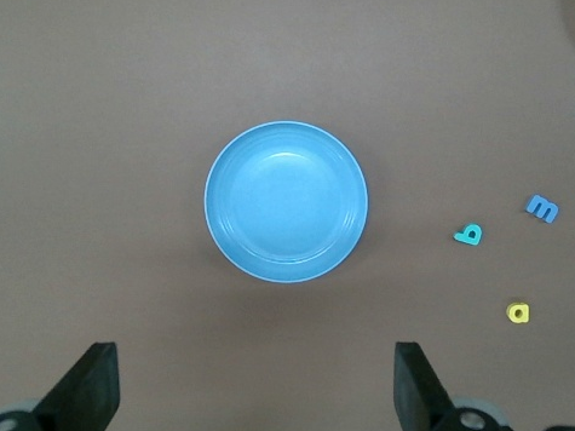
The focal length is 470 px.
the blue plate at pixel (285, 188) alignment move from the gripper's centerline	0.7 cm right / 1.0 cm up
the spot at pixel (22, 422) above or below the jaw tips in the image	below
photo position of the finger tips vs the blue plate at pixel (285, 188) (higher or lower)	lower
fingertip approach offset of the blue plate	42.4 cm
